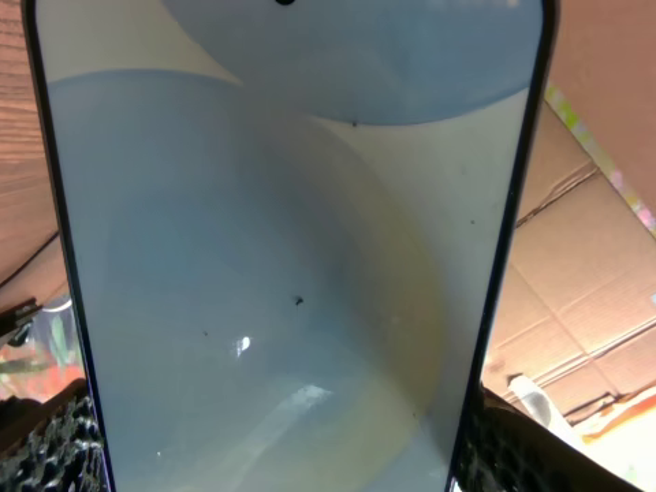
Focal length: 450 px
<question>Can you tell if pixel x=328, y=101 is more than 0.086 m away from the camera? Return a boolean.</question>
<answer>False</answer>
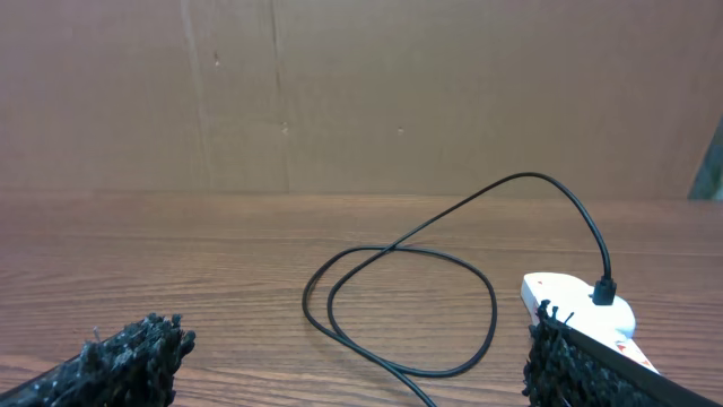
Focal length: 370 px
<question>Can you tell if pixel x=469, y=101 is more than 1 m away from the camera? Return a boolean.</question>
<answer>False</answer>
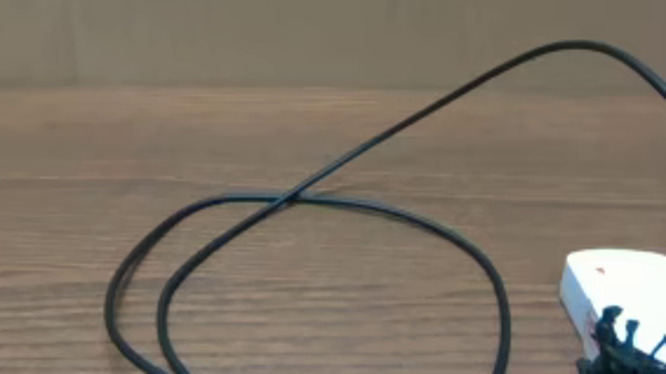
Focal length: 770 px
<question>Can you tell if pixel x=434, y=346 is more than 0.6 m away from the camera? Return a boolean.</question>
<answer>False</answer>
